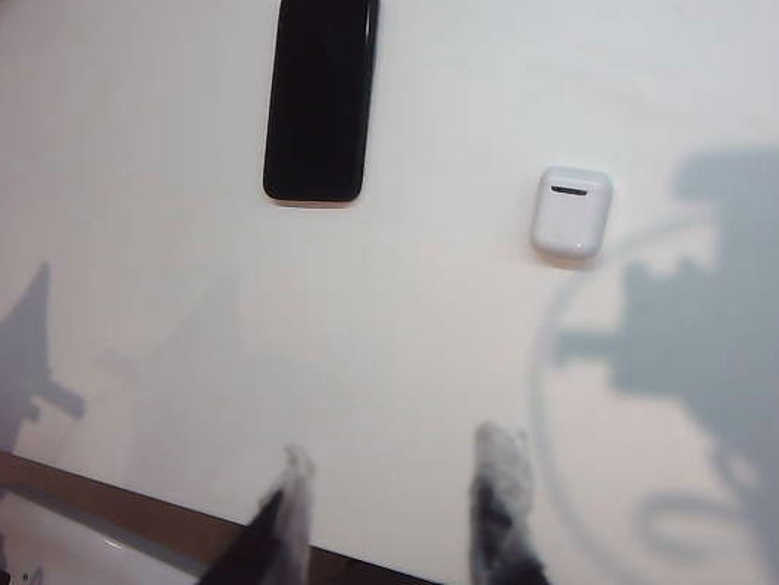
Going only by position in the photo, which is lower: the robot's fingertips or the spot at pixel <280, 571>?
the spot at pixel <280, 571>
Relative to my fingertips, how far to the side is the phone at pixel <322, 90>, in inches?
3.7 inches left
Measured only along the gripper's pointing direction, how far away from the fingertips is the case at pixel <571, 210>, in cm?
28.7 centimeters
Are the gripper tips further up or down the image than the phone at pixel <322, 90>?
down
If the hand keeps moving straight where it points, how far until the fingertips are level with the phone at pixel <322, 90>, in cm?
40.8 centimeters
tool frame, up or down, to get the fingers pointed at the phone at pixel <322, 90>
down
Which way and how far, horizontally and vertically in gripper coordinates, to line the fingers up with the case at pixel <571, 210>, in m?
0.074 meters right, 0.118 meters down
